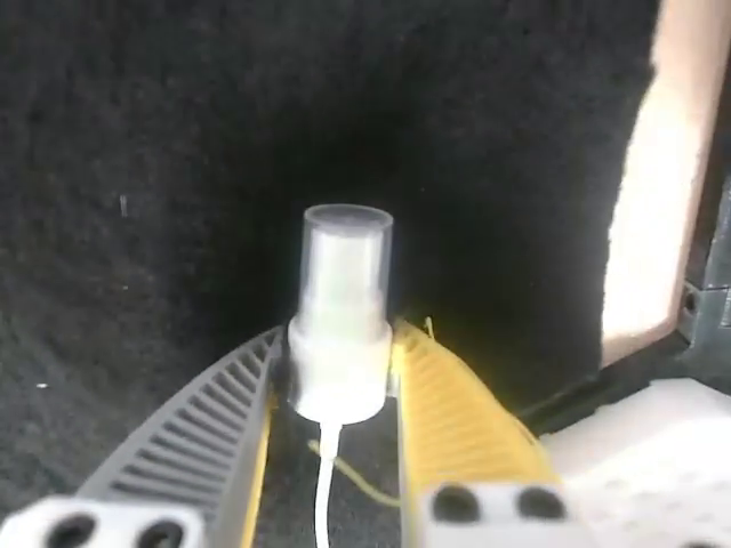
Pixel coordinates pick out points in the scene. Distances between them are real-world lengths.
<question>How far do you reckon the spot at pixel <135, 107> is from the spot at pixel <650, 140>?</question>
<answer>11.6 cm</answer>
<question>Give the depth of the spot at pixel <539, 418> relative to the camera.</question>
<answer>14.4 cm</answer>
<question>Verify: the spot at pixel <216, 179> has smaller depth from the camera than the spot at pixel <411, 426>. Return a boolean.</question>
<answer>False</answer>
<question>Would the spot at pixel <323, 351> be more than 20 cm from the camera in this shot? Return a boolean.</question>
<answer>False</answer>
